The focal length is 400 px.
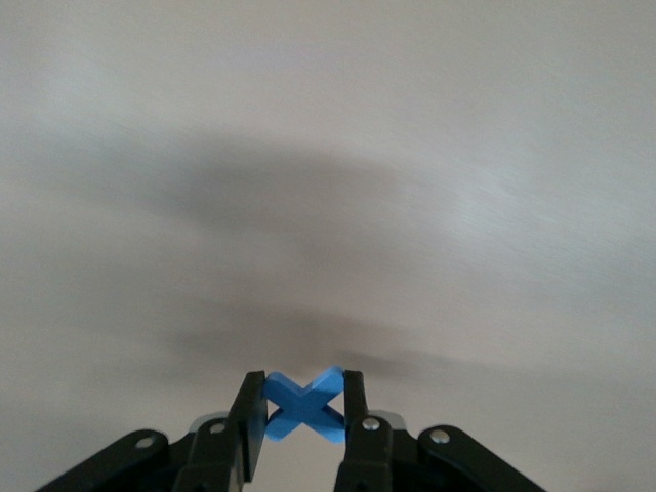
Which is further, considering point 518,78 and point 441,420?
point 441,420

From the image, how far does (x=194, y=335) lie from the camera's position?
0.630 feet

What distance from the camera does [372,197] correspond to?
0.177m

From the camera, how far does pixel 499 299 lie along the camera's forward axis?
0.588 feet

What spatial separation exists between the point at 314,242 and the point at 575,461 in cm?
16.4

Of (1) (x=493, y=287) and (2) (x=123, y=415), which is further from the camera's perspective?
(2) (x=123, y=415)

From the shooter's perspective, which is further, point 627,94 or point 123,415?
point 123,415

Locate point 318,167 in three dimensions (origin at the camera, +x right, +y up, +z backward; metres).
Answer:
(-0.005, 0.036, -0.176)

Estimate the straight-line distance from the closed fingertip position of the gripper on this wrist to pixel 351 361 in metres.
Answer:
0.033

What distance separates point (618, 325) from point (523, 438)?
0.225ft

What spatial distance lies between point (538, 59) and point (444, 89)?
40mm

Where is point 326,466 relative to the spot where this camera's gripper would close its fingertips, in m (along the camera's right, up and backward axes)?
(0.009, -0.050, -0.033)

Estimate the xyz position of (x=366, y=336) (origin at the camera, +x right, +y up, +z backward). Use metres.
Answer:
(0.017, -0.042, -0.186)

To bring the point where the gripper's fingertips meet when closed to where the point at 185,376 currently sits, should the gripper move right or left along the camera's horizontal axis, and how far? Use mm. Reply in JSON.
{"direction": "left", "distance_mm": 61}

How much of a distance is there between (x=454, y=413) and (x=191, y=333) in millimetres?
132

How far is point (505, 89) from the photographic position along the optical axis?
16.6 cm

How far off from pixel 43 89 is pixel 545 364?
264 millimetres

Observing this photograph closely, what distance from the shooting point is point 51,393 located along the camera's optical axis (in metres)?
0.202

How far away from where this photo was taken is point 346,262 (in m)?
0.182

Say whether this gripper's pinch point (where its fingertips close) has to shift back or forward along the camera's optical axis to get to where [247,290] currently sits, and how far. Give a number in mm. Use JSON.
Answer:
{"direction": "forward", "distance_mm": 23}

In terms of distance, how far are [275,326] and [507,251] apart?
11.2cm

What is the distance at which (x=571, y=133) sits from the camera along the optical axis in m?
0.167

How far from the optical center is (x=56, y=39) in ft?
0.579

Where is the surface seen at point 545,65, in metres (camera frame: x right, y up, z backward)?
(0.089, 0.076, -0.163)

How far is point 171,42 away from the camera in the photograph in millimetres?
173
